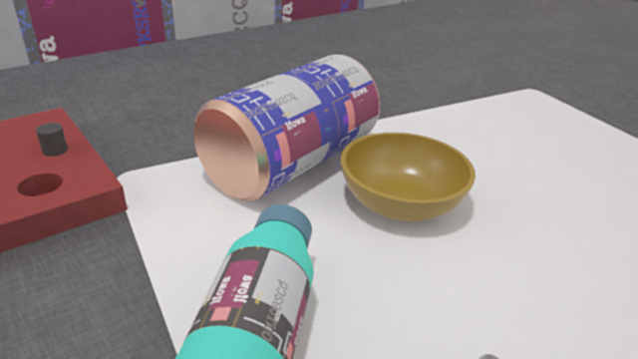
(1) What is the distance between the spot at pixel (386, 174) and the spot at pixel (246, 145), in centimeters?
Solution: 10.7 cm
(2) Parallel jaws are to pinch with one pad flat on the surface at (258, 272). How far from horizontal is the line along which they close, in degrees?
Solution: 85 deg
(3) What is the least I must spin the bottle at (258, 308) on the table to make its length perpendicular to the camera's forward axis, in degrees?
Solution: 80 deg
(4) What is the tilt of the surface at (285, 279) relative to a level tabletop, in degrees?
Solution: 37 deg
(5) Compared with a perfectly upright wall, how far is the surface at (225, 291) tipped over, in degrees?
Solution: 67 deg
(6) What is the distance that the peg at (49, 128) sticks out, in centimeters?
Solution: 1.6 cm
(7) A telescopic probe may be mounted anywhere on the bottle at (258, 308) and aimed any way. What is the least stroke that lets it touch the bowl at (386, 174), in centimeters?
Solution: 4.3 cm
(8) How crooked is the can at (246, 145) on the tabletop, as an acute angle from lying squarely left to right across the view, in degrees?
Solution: 50 deg
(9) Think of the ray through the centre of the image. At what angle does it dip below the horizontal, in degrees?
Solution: 33 deg
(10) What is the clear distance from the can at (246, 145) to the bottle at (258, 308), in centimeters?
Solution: 3.3 cm
